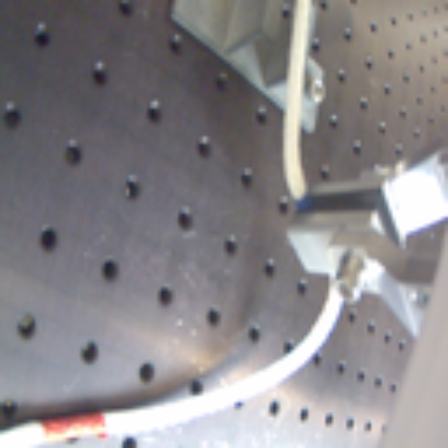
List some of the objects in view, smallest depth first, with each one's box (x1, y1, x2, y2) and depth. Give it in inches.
1. white cable: [0, 287, 343, 448], 5.2 in
2. metal bracket: [172, 0, 326, 133], 5.4 in

